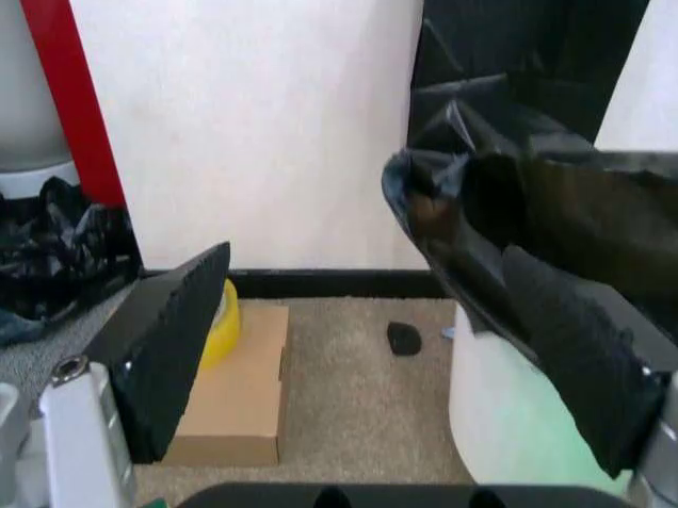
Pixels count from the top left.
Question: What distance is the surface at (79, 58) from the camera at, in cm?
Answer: 60.3cm.

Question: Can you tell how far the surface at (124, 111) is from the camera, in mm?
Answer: 514mm.

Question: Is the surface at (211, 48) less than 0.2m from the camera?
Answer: No.

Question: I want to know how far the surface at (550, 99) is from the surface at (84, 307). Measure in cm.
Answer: 82.7cm.

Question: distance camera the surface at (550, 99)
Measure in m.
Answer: 0.488m.

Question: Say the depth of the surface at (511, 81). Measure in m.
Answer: 0.473m.

